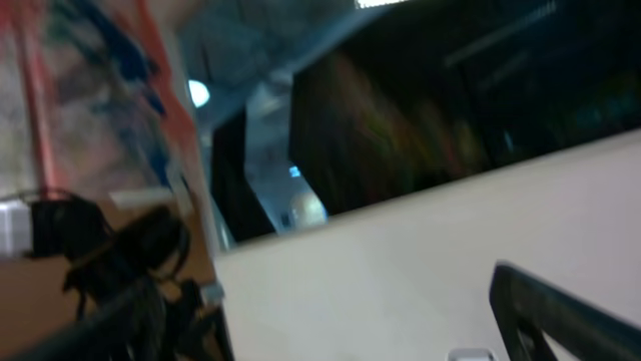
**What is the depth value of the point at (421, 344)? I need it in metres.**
0.681 m

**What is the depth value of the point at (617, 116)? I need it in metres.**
0.503 m

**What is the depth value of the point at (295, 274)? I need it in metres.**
0.890 m

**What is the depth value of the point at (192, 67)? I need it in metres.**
1.292 m

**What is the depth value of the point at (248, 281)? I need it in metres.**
1.014 m

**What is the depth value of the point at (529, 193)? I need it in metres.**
0.553 m

